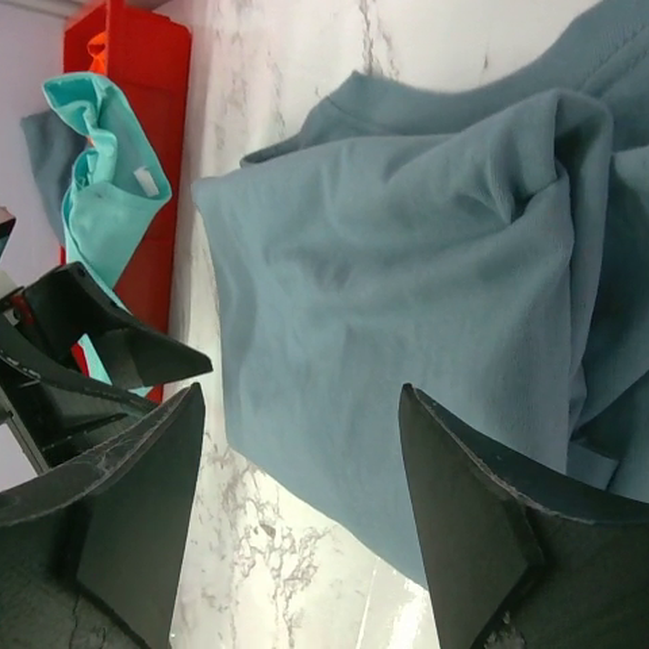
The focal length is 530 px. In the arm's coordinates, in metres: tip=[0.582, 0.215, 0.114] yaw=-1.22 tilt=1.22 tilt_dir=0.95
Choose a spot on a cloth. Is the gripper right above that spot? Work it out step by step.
Cloth: pixel (118, 189)
Where the gripper would land: (437, 387)
Gap right in the picture ≈ -0.351 m
Gap up in the picture ≈ 0.149 m
Picture right, in the arm's axes = (cos(yaw), sin(yaw)) = (cos(-1.22), sin(-1.22)) = (0.344, -0.939)
Picture up, in the arm's axes = (-sin(yaw), cos(yaw)) = (0.939, 0.344)
Move = gap right × picture right + gap up × picture up = -0.351 × (0.344, -0.939) + 0.149 × (0.939, 0.344) = (0.019, 0.381) m
New position = tip + move = (0.582, 0.215) + (0.019, 0.381) = (0.601, 0.596) m
Length of the move = √(0.019² + 0.381²) = 0.381 m
Lined up (within 0.02 m)? 0.381 ≥ 0.02, so no
